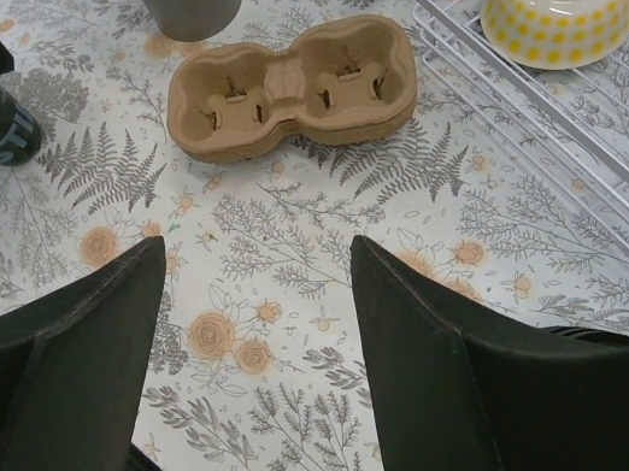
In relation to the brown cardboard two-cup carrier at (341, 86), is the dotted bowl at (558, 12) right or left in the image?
right

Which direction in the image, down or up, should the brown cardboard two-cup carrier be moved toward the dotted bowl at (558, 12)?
up

